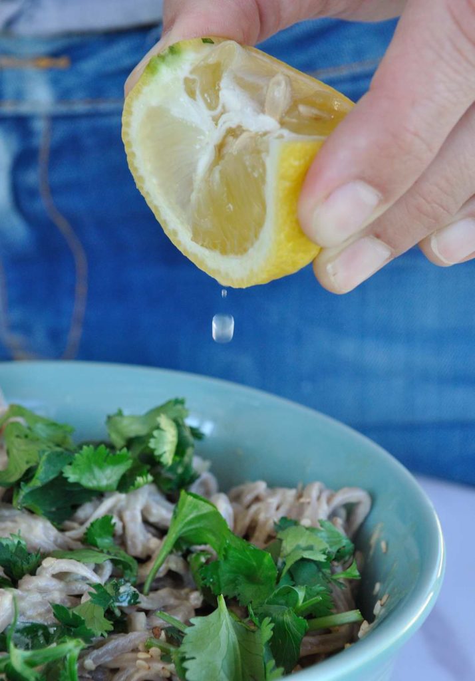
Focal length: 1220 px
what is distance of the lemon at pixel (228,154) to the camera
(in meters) It's roughly 0.271 m from the lens.
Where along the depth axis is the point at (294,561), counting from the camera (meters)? Around 0.298 m.
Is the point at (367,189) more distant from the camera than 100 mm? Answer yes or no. yes
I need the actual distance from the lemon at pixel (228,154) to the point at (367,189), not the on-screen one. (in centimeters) Estimated: 3.5 cm.
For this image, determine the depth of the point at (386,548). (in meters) 0.311 m or so.
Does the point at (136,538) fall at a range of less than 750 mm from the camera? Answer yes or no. yes
